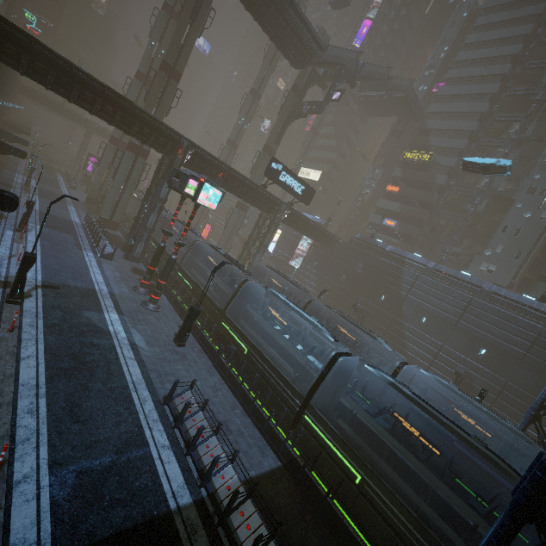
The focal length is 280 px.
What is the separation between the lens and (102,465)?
8.20 m

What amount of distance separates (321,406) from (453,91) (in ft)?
185

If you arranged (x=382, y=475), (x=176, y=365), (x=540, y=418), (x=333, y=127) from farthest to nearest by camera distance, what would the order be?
(x=333, y=127) → (x=540, y=418) → (x=176, y=365) → (x=382, y=475)

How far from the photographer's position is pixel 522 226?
38295 millimetres

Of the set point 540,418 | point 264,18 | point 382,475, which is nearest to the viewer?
point 382,475

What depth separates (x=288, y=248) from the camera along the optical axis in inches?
1954

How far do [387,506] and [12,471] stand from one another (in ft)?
38.5

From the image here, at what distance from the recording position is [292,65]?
3442 centimetres

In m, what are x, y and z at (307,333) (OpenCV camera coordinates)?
(2.06, 3.60, 16.38)

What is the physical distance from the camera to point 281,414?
1313 cm

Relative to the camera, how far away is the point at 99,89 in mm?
18894

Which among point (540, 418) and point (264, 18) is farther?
point (264, 18)

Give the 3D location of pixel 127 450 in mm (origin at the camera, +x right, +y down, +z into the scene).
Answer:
(-4728, 5783, 8972)

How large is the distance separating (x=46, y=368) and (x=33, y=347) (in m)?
1.34

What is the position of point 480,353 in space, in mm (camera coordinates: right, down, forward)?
(21254, 8222, 28298)

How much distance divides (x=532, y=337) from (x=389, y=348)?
18.1m

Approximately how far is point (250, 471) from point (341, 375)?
5.83 m

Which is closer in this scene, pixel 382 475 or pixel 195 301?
pixel 382 475

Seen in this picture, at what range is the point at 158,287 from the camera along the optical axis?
18787mm

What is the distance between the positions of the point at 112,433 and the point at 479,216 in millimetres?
52702

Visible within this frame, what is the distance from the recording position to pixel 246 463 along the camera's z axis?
10.7 metres

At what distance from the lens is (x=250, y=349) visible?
16.4 metres

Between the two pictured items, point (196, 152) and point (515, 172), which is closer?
point (196, 152)
